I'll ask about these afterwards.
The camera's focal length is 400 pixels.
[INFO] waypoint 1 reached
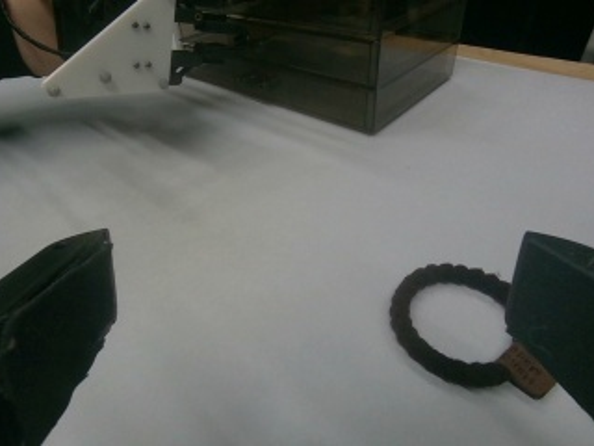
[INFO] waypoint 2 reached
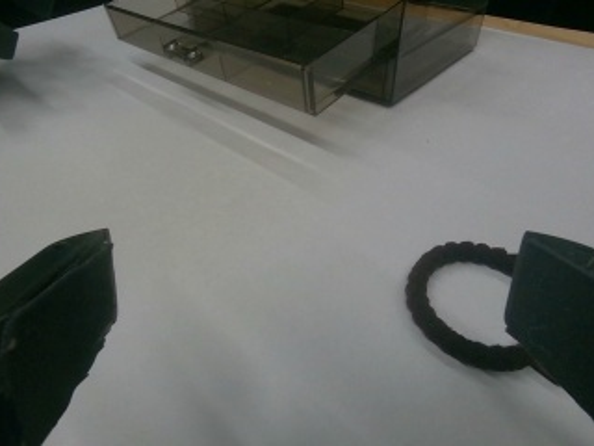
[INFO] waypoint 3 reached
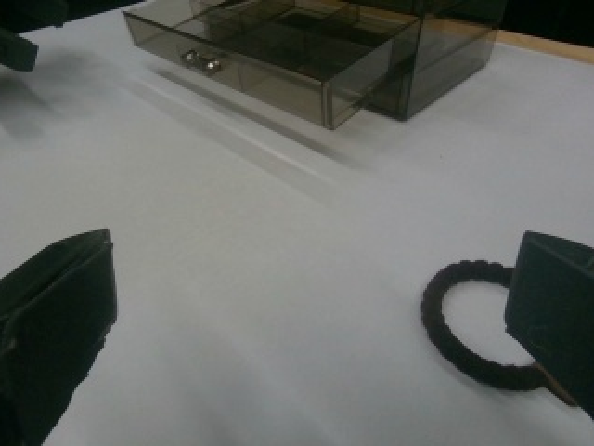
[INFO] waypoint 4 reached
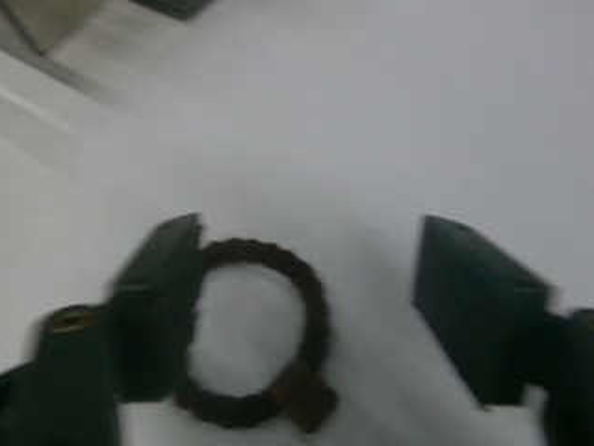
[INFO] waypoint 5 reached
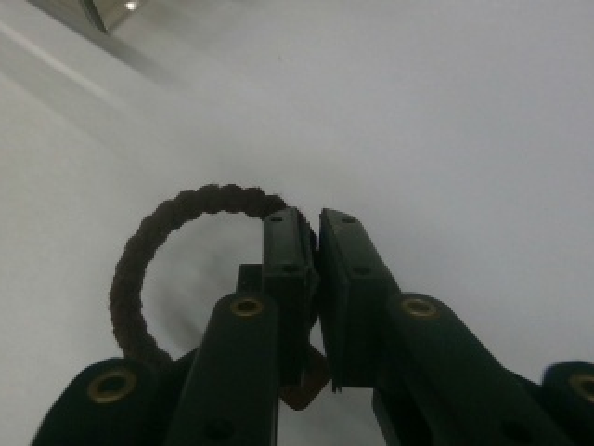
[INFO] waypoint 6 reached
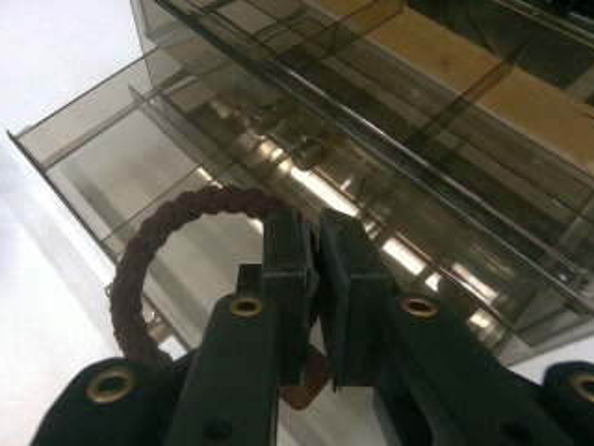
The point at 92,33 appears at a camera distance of 31.8 cm.
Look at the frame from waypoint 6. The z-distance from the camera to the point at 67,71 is 29.3 cm.
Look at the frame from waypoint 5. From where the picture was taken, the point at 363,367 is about 7.7 cm away.
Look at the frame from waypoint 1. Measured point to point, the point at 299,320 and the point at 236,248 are 5.9 cm apart.
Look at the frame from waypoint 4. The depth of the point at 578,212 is 16.1 cm.
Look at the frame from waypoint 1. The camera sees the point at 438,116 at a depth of 32.3 cm.
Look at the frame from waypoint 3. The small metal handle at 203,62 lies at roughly 27.6 cm from the camera.
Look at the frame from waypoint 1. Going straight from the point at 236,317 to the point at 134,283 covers 6.0 cm.
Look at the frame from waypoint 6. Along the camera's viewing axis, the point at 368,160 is 14.7 cm out.
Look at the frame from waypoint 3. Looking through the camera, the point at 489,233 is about 21.5 cm away.
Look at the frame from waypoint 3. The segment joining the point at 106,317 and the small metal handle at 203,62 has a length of 23.8 cm.
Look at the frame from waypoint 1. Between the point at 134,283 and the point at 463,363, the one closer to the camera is the point at 463,363.
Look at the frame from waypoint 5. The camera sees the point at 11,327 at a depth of 12.7 cm.
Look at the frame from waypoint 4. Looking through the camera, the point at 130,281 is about 6.6 cm away.
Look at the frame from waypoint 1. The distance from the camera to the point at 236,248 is 22.1 cm.
